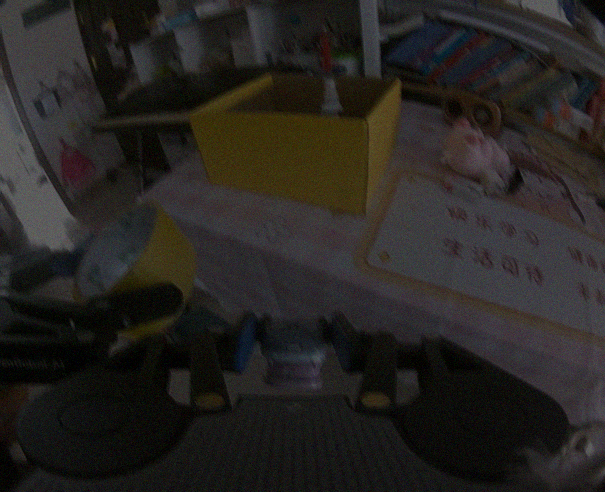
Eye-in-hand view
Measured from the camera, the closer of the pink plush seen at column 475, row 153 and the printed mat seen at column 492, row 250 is the printed mat.
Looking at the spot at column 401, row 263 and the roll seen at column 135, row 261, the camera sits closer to the roll seen at column 135, row 261.
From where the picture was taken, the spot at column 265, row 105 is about 465 millimeters away.
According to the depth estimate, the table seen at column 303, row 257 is 291 millimeters from the camera.
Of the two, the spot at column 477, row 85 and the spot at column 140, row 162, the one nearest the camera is the spot at column 477, row 85.
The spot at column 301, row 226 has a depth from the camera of 322 millimeters.
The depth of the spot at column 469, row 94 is 410 millimeters.
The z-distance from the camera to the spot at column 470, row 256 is 262 millimeters.
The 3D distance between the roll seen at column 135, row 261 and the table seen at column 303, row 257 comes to 185 millimeters.
